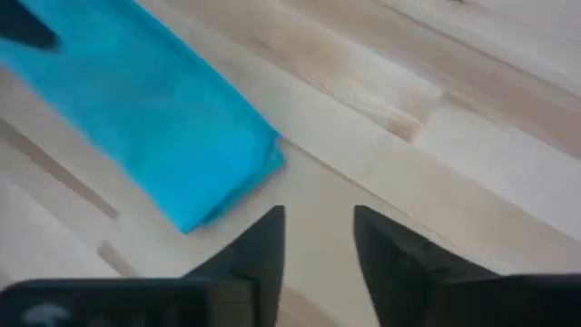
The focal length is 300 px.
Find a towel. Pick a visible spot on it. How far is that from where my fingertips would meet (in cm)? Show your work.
Where the fingertips would meet: pixel (320, 215), depth: about 10.9 cm
Towel: pixel (152, 105), depth: about 25.0 cm
Forward = object depth - fingertip depth = 25.0 - 10.9 = 14.1 cm
Right of the fingertips: about -12.9 cm
Down from the fingertips: about -6.9 cm
Straight-line distance = sqrt(forward^2 + right^2 + down^2) = sqrt(14.1^2 + (-12.9)^2 + (-6.9)^2) = 20.3 cm
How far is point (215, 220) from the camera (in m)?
0.24
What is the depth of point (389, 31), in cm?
21.5
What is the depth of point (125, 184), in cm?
25.8
